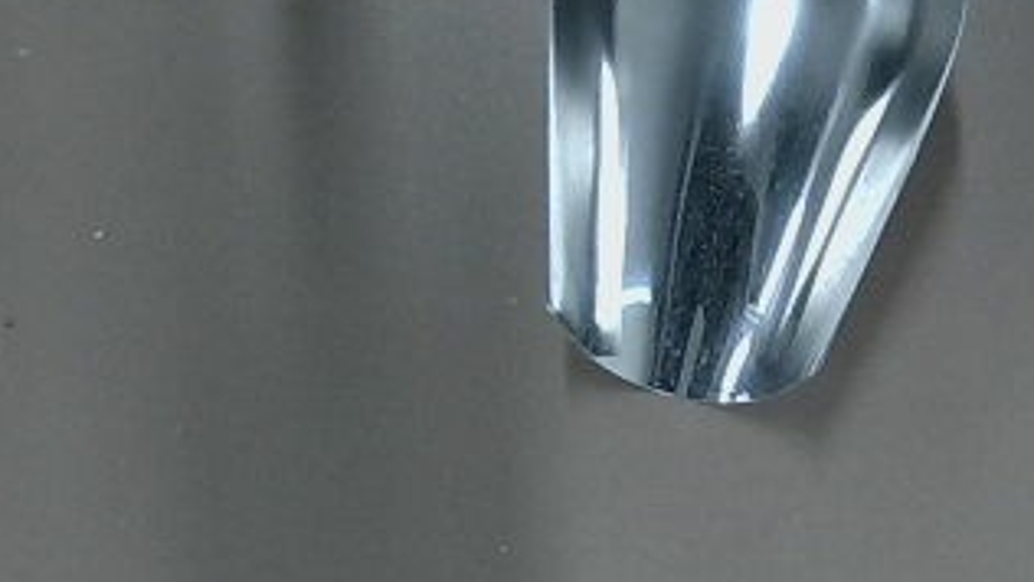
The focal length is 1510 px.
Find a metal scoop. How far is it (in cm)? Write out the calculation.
Location: (757, 76)
Endpoints: (549, 26), (961, 45)
Size in the image = sqrt((961 - 549)^2 + (45 - 26)^2) = 412 px
Actual size: about 9.4 cm
Distance from the camera = focal length * actual size / size in the image = 1510 * 9.4 / 412 = 34.5 cm
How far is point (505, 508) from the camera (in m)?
0.380
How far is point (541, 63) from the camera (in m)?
0.383
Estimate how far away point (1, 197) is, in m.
0.385
